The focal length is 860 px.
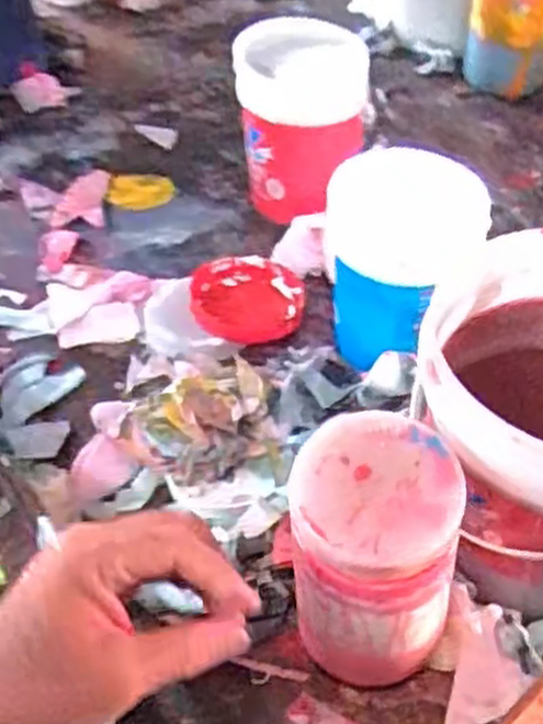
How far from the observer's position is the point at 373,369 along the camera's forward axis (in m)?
0.676

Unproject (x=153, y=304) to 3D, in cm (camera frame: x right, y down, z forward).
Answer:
(-9.8, -4.6, 77.0)

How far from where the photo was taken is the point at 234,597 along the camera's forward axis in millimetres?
414

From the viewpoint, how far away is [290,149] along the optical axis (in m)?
0.812

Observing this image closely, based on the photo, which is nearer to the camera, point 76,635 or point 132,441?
point 76,635

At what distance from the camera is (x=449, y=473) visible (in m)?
0.442

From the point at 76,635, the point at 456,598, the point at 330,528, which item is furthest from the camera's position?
the point at 456,598

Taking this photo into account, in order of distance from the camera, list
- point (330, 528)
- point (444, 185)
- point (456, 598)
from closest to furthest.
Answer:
1. point (330, 528)
2. point (456, 598)
3. point (444, 185)

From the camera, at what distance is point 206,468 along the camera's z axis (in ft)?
2.024

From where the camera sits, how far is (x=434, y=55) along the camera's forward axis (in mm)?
1076

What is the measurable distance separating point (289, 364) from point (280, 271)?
113mm

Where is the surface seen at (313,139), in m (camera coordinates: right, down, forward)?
(0.040, -0.193, 0.802)

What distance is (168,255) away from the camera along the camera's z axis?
826 mm

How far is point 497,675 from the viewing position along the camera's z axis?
50.3 cm

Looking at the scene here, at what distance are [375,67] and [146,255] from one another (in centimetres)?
41.8

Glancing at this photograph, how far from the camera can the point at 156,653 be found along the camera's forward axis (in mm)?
399

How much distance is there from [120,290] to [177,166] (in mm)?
205

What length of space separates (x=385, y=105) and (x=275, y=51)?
210mm

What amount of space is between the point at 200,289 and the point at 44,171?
0.253m

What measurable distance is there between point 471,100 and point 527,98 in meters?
0.078

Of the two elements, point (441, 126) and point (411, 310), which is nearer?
point (411, 310)

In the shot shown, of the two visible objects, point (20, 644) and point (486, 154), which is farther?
point (486, 154)

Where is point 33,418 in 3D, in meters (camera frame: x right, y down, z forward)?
(-0.182, 0.047, 0.698)
